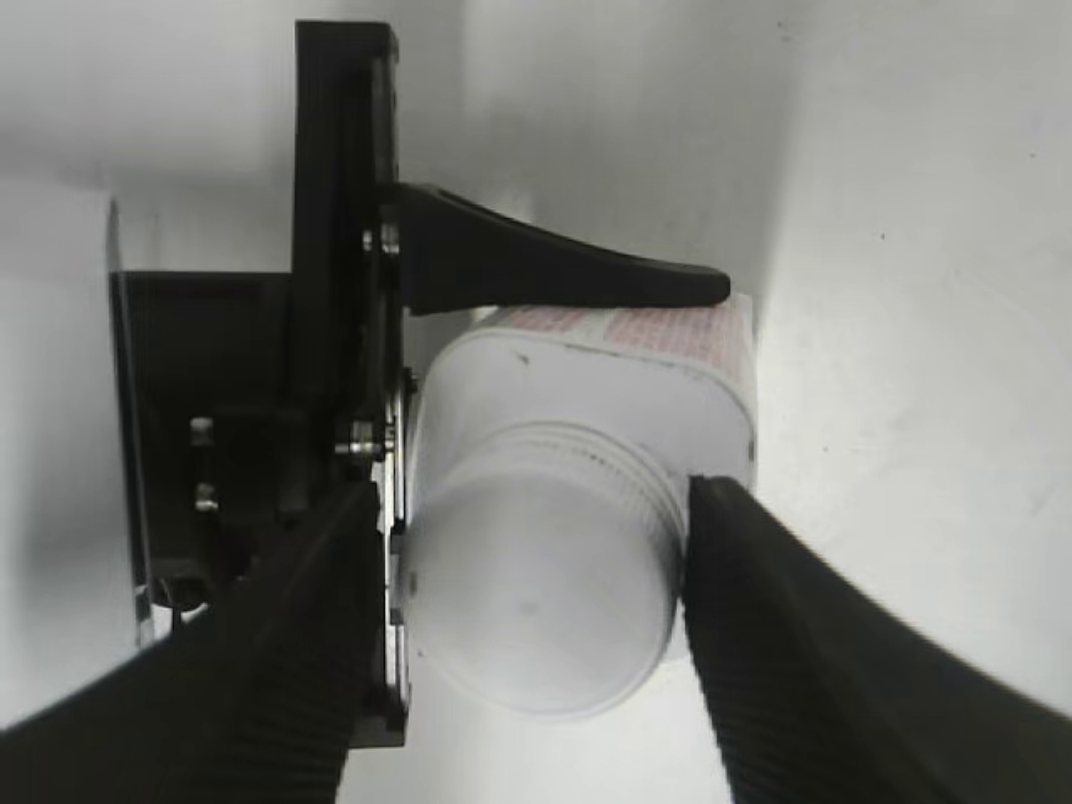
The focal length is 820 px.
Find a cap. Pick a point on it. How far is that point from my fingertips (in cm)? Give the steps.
Where the fingertips would meet: at (531, 544), depth ≈ 12.1 cm
Cap: at (540, 590), depth ≈ 11.2 cm
Forward = object depth - fingertip depth = 11.2 - 12.1 = -0.9 cm
Right of the fingertips ≈ 0.1 cm
Down from the fingertips ≈ 0.4 cm
Distance = √(forward² + right² + down²) = √((-0.9)² + 0.1² + 0.4²) = 1.0 cm
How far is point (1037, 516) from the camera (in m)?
0.215
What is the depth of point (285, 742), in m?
0.081
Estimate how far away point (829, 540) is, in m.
0.230
